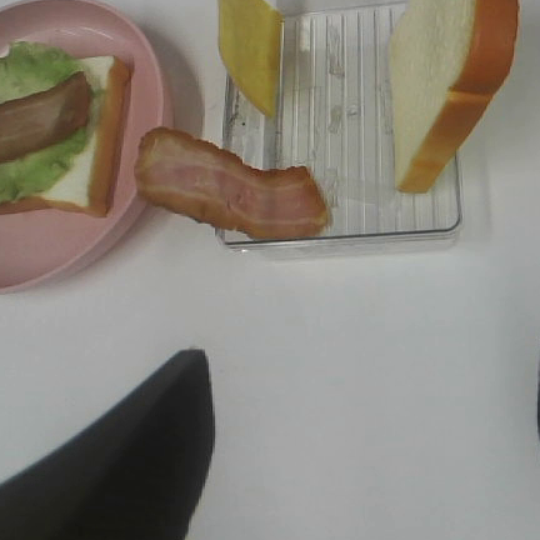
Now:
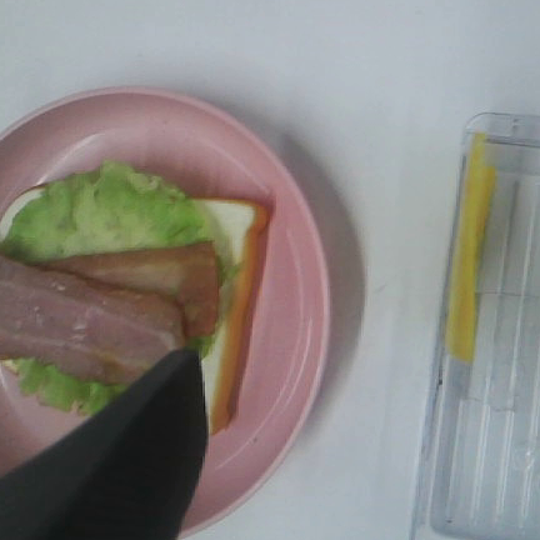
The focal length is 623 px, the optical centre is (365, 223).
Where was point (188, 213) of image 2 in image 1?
[68, 63]
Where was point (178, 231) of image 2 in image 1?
[62, 77]
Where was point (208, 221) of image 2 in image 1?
[83, 68]
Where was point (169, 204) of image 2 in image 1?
[54, 58]
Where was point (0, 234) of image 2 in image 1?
out of view
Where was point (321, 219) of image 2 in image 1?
[170, 71]
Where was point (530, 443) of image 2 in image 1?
[327, 179]
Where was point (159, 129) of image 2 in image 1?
[54, 33]
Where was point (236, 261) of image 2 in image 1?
[103, 89]
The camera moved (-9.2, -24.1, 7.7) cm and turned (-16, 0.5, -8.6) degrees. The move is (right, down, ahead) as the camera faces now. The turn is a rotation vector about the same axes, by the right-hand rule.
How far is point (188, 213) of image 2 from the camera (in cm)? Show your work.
Match in image 1: (68, 63)
Lens distortion: small
With the camera's turn undone = (68, 63) rotated by (16, -0.5, 8.6) degrees = (66, -195)
Shift in y = -195 - 213 = -408 px
Pixels from centre = -195 - 223 = -418 px
Depth = (focal length * move down - pixels from centre * move ahead) / shift = (623 * (-24.1) - (-418) * 7.7) / (-408) = (-15014.3 - (-3218.6)) / (-408) = -11795.7 / (-408) = 28.9 cm
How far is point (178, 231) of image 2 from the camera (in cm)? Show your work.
Match in image 1: (62, 77)
Lens distortion: small
With the camera's turn undone = (62, 77) rotated by (16, -0.5, 8.6) degrees = (59, -179)
Shift in y = -179 - 231 = -410 px
Pixels from centre = -179 - 223 = -402 px
Depth = (focal length * move down - pixels from centre * move ahead) / shift = (623 * (-24.1) - (-402) * 7.7) / (-410) = (-15014.3 - (-3095.4)) / (-410) = -11918.9 / (-410) = 29.1 cm
